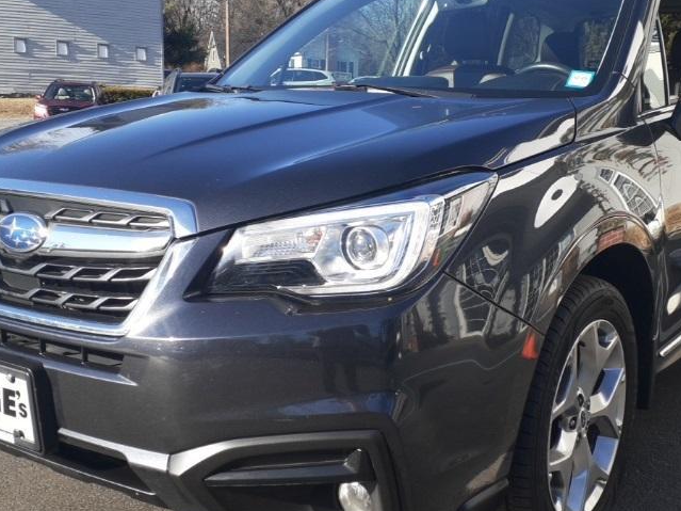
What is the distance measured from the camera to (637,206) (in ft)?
8.82

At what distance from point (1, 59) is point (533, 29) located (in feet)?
129

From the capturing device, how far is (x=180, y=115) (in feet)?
9.13

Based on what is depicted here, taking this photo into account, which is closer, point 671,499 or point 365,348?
point 365,348

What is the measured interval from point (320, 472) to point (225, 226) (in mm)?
584

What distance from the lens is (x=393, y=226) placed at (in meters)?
2.00

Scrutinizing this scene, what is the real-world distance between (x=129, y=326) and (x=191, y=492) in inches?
15.5

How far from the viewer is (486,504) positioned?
216cm

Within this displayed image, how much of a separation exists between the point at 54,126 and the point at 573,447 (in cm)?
185

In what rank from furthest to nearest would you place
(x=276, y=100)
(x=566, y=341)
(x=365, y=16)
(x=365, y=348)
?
1. (x=365, y=16)
2. (x=276, y=100)
3. (x=566, y=341)
4. (x=365, y=348)

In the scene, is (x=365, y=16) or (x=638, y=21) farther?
(x=365, y=16)

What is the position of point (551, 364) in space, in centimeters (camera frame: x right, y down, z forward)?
(54, 28, 225)

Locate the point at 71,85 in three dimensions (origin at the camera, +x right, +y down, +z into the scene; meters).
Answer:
(-7.28, -4.62, 25.19)

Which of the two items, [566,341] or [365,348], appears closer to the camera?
[365,348]

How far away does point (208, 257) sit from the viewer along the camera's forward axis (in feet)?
6.68

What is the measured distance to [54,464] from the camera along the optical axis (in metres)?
2.26

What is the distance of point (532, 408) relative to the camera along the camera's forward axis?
2.23 metres

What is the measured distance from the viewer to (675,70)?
133 inches

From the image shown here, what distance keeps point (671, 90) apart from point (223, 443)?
7.10 ft

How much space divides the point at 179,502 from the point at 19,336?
57 centimetres

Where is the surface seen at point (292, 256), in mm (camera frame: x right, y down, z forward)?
(-106, 2, 2026)

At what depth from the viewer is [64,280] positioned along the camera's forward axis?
7.21 ft

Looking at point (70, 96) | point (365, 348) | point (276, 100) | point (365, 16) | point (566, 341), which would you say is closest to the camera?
point (365, 348)
